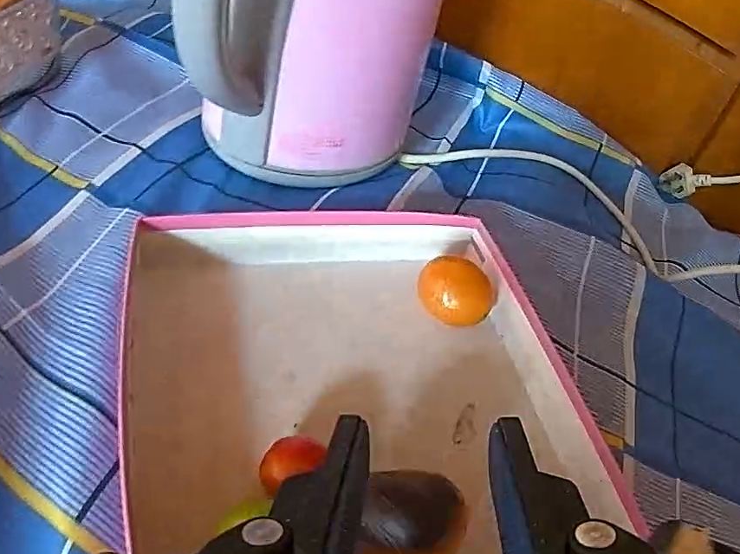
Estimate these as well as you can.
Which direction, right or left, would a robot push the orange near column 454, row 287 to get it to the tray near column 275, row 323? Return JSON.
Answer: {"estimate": "left"}
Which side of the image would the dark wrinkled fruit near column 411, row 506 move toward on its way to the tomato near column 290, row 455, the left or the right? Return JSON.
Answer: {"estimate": "left"}
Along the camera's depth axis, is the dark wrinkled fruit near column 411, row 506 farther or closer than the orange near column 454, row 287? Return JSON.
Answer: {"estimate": "closer"}
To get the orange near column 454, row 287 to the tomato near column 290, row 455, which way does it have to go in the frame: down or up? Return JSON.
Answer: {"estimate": "down"}
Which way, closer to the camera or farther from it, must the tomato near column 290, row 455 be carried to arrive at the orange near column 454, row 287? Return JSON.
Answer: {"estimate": "farther"}
